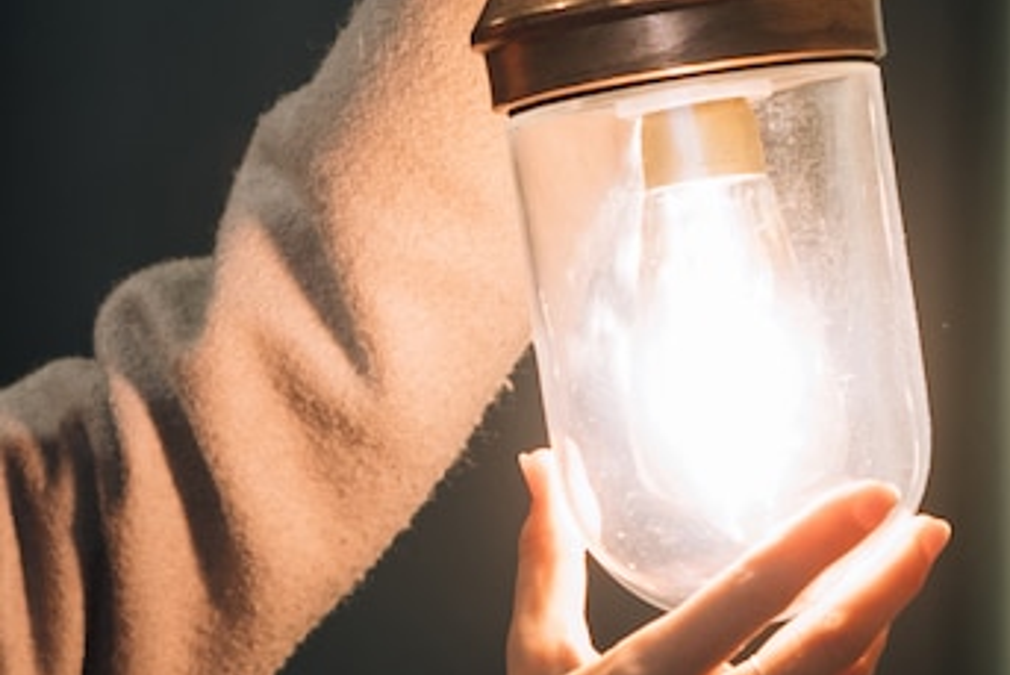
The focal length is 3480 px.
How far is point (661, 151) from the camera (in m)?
1.047
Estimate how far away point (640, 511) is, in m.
1.082
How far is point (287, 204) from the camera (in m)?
1.443
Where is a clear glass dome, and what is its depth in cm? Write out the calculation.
Pixel: (722, 308)
Edge pixels: (699, 585), (728, 72)
Apparent size = sqrt((728 - 699)^2 + (585 - 72)^2) = 514 px
Real size: about 16.0 cm
Distance from the camera = focal length * real size / apparent size = 3480 * 16.0 / 514 = 108.3 cm
